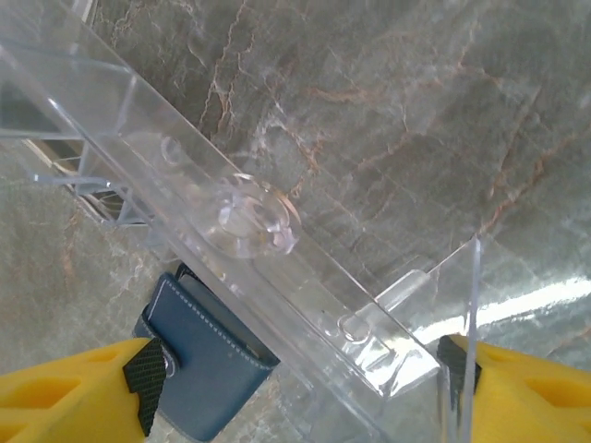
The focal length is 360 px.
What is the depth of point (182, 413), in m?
0.22
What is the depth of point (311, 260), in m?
0.17
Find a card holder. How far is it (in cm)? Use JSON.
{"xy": [216, 360], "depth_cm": 18.6}
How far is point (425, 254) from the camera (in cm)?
13.9
